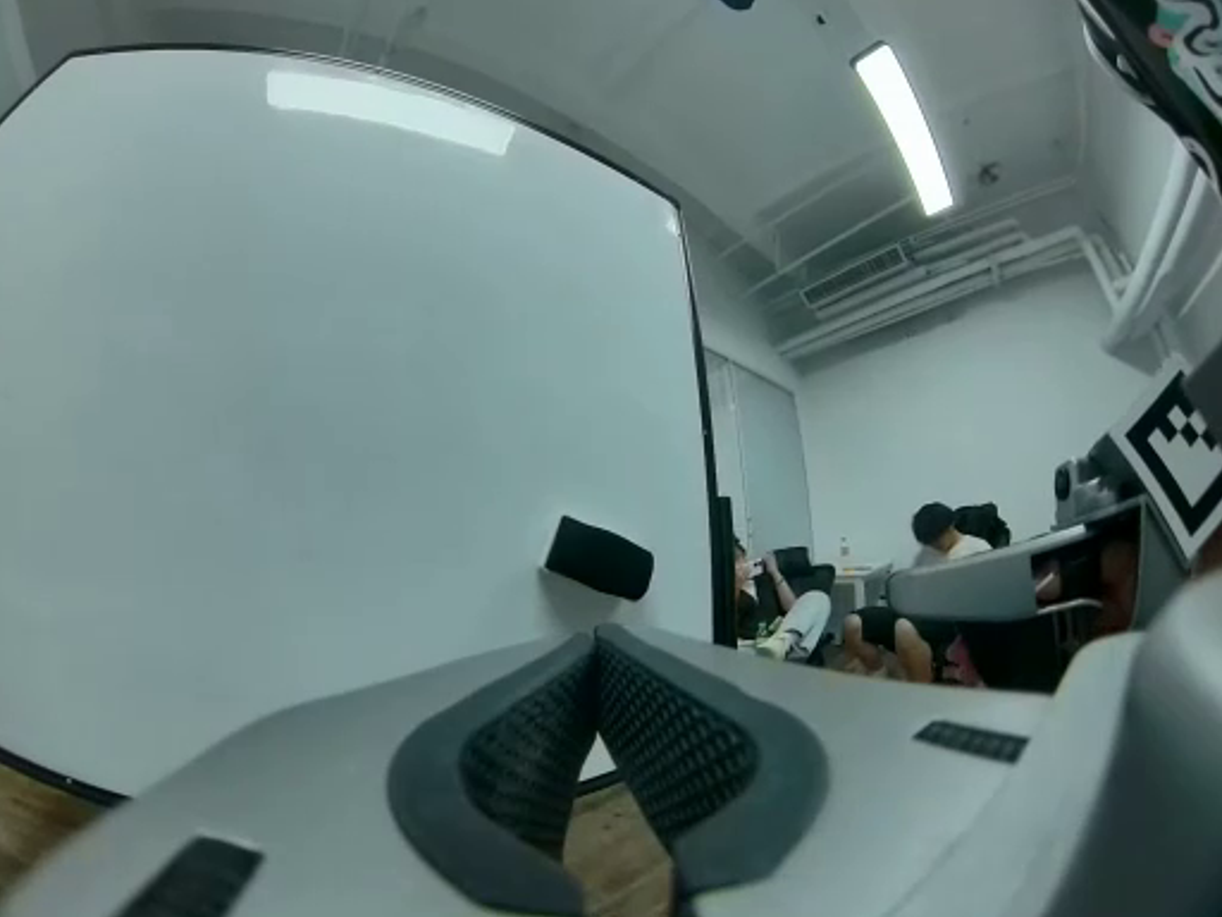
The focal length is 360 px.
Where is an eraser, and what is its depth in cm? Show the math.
Location: (597, 557)
Edges: (591, 589), (612, 531)
Size in pixels = sqrt((612 - 591)^2 + (589 - 531)^2) = 62 px
Real size: about 5.7 cm
Depth = focal length * real size / size in pixels = 360 * 5.7 / 62 = 33.1 cm
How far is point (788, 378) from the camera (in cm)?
336.8
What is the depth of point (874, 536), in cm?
263.7
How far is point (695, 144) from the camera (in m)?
1.91
